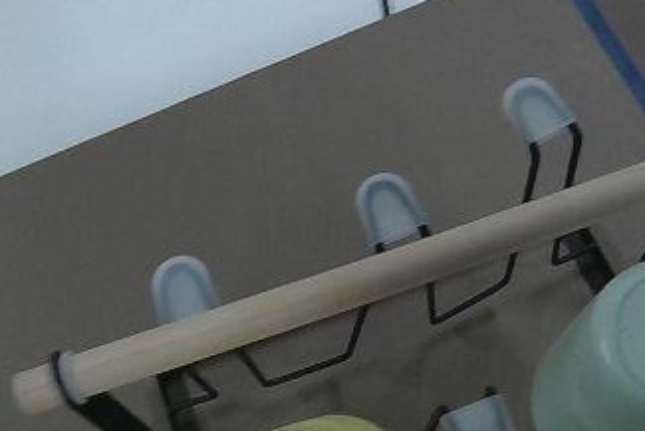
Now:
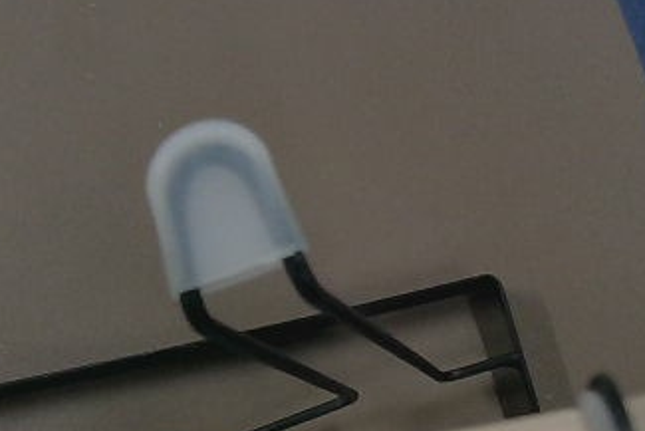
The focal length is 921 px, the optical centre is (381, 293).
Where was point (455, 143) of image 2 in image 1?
[526, 140]
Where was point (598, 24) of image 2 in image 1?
[596, 63]
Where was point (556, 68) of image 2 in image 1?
[577, 91]
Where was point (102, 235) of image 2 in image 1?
[316, 223]
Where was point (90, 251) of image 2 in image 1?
[310, 233]
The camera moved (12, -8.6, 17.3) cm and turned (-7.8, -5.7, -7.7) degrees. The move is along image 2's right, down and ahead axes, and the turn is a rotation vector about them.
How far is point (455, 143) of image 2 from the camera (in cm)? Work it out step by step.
Match in image 1: (526, 140)
Lens distortion: small
Corrected for the turn = (526, 140) rotated by (7.8, 5.7, 7.7) degrees = (657, 31)
Disparity in x = 657 − 455 = 202 px
Pixels from centre = 657 − 381 = 276 px
Depth = (focal length × move right − pixels from centre × move ahead) / disparity = (921 × 12 − 276 × 17.3) / 202 = (11052 − 4774.8) / 202 = 6277.2 / 202 = 31.1 cm
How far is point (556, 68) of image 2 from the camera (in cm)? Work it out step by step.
Match in image 1: (577, 91)
Lens distortion: small
Corrected for the turn = (577, 91) rotated by (7.8, 5.7, 7.7) degrees = (721, -16)
Disparity in x = 721 − 556 = 165 px
Pixels from centre = 721 − 381 = 340 px
Depth = (focal length × move right − pixels from centre × move ahead) / disparity = (921 × 12 − 340 × 17.3) / 165 = (11052 − 5882) / 165 = 5170 / 165 = 31.3 cm
